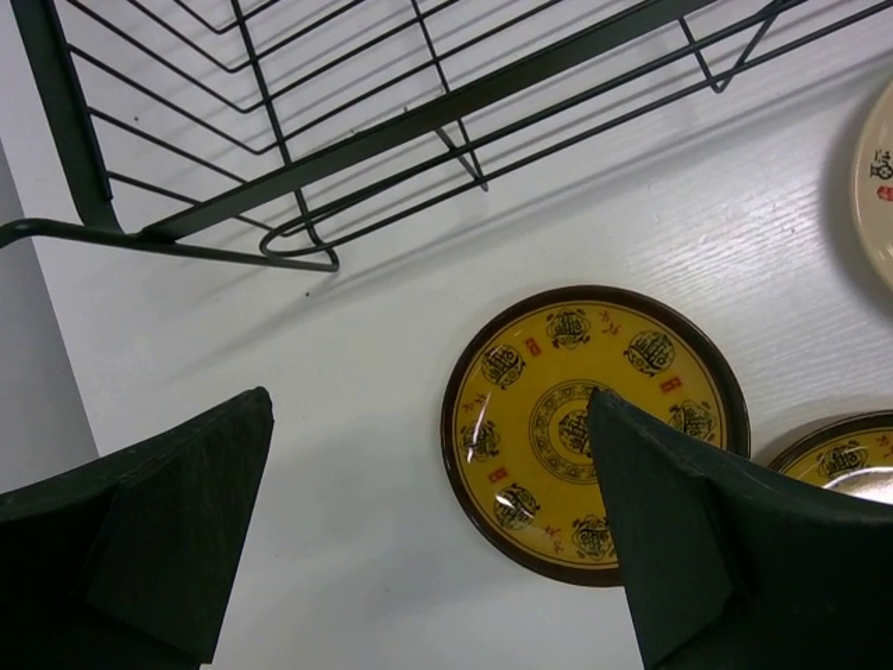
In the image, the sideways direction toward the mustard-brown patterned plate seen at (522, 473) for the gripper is right.
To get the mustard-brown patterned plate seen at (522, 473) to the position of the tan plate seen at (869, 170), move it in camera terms 154 millimetres to the right, 150 millimetres up and 46 millimetres back.
